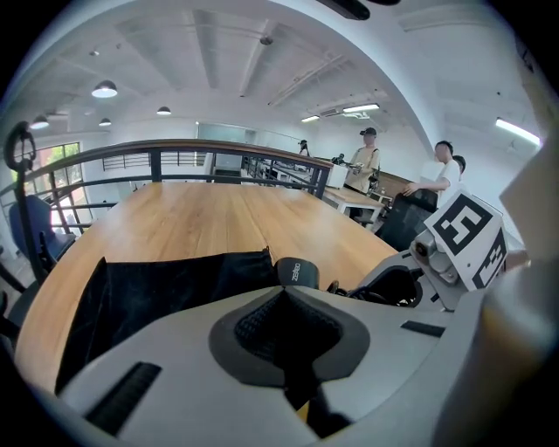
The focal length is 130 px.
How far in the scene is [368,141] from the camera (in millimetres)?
1598

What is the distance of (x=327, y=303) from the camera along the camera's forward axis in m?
0.070

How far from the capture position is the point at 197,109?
3.627 meters

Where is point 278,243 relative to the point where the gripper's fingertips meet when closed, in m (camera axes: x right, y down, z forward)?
(-0.013, 0.003, 0.212)

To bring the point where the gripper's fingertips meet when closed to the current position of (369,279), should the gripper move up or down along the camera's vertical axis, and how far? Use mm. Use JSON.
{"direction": "down", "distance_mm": 31}

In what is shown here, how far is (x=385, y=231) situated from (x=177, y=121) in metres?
6.772

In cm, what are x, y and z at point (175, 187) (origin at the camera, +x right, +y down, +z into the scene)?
(-50.5, -16.2, 53.3)

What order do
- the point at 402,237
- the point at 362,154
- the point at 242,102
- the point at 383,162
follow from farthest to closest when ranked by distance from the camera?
1. the point at 242,102
2. the point at 383,162
3. the point at 362,154
4. the point at 402,237

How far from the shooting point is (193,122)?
3.834 meters

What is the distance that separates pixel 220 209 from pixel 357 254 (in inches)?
17.52

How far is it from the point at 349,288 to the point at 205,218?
15.77 inches

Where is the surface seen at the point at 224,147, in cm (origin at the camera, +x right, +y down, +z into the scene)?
(-33.5, -44.3, 70.8)

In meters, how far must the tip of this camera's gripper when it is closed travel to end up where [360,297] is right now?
0.119

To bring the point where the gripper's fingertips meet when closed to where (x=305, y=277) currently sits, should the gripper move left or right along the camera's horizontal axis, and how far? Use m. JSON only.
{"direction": "right", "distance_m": 0.022}

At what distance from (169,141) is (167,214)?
0.587 metres

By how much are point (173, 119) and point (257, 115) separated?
3.381 metres

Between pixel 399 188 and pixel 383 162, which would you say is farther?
pixel 383 162

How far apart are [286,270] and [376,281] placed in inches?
4.92

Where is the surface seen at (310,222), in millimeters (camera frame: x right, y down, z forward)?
(110, 6, 468)

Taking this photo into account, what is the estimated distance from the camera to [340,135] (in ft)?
14.422

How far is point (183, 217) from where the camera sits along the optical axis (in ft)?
1.086

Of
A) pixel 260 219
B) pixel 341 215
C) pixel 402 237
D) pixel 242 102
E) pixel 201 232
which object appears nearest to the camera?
pixel 201 232

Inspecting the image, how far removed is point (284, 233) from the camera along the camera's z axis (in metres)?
0.365

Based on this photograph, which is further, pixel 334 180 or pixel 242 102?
pixel 242 102

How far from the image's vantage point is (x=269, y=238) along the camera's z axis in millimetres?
331

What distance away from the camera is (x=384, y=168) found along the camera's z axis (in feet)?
10.799

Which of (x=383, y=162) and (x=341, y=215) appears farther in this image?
(x=383, y=162)
